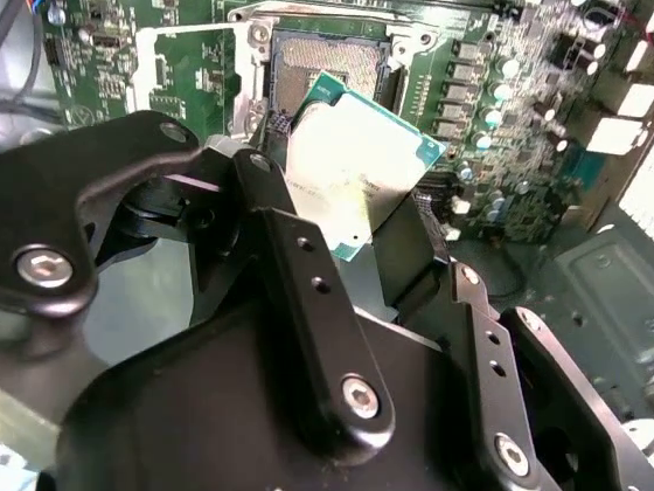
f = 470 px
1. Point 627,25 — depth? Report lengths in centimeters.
I'd say 23.4 centimeters.
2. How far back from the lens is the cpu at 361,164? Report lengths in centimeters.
Estimated at 14.9 centimeters.
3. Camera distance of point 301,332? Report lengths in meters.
0.071 meters.
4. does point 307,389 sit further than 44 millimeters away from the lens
yes
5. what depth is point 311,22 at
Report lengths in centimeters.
Point 311,22 sits about 22.9 centimeters away.
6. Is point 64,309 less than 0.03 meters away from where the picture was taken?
no
